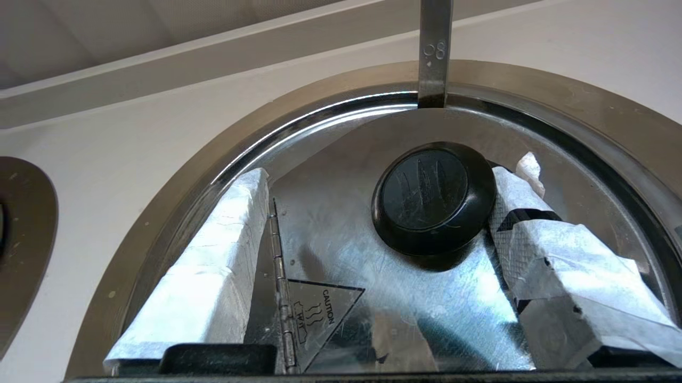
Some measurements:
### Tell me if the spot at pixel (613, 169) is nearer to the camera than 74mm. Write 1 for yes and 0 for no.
0

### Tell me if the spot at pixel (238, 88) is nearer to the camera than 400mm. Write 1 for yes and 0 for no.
1

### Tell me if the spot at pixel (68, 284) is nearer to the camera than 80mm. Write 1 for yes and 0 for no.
0

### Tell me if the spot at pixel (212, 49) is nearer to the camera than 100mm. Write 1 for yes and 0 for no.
0

